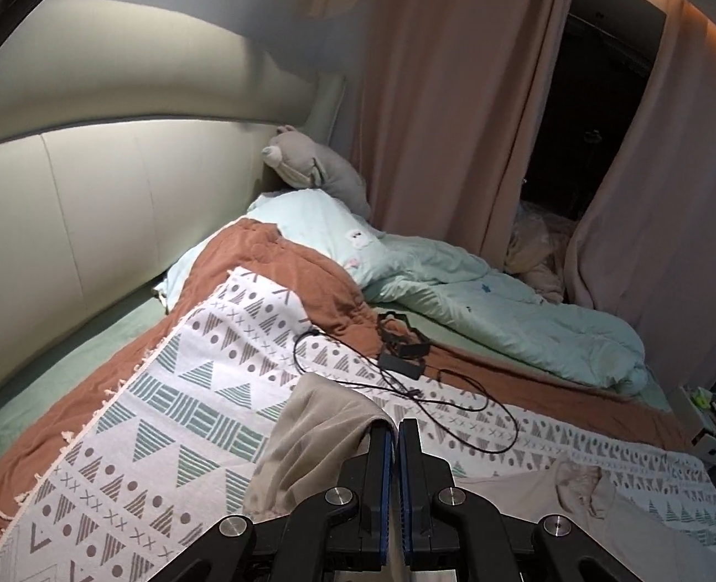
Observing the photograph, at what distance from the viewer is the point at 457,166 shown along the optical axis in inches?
51.23

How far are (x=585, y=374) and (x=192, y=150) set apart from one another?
1302 millimetres

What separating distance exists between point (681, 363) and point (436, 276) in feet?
4.897

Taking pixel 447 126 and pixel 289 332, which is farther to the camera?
pixel 447 126

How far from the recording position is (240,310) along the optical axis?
0.632 meters

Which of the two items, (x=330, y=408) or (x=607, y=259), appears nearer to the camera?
(x=330, y=408)

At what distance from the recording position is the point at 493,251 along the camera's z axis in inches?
54.38

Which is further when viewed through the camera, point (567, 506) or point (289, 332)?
point (289, 332)

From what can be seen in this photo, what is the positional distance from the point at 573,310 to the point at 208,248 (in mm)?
1308

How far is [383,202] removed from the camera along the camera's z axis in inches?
58.15

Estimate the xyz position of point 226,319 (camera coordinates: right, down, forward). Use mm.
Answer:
(-251, 48, 615)

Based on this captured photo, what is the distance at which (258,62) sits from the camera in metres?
0.830

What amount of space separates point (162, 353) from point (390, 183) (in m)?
1.174

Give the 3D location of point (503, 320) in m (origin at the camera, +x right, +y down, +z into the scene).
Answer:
(0.465, 0.085, 1.023)

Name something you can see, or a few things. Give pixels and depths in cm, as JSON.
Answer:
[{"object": "patterned blanket", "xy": [179, 443], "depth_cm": 42.3}]

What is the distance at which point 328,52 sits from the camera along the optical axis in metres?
1.216

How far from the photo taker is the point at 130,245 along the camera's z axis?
59.9 centimetres

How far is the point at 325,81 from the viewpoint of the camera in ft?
4.177
